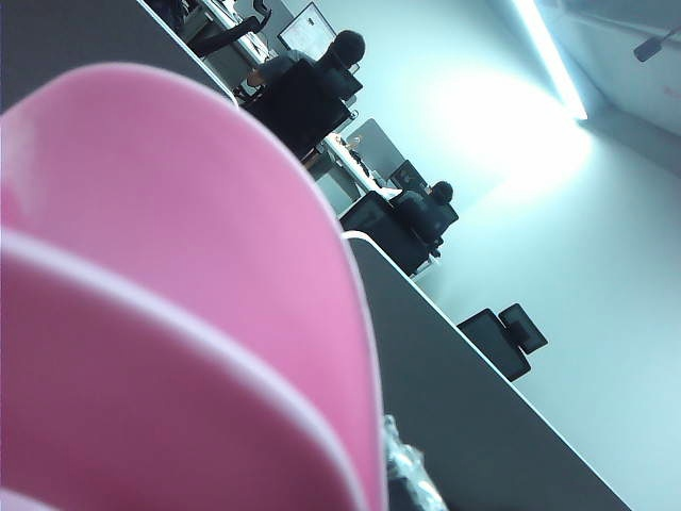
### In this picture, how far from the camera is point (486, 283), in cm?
About 374.5 centimeters

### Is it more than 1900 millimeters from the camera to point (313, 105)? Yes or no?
Yes

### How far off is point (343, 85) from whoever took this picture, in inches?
About 112.0 inches

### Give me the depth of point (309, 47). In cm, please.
About 351.0 centimeters

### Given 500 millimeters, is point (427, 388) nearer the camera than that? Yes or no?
No

